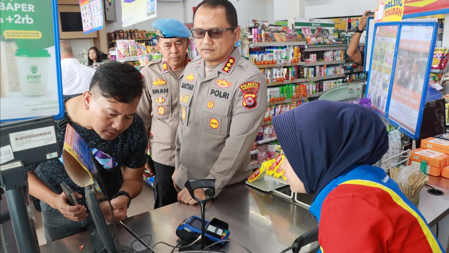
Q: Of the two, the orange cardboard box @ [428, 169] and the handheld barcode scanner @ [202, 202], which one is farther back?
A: Looks like the orange cardboard box.
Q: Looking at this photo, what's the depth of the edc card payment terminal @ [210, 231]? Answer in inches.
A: It's roughly 62 in from the lens.
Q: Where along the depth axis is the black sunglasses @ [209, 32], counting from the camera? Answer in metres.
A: 2.00 m, roughly.
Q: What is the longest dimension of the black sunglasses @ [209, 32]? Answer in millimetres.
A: Roughly 199 mm.
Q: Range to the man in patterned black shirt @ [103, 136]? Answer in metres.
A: Its depth is about 1.71 m.
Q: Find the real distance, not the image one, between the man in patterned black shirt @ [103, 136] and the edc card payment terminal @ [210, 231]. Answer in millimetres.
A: About 533 mm.
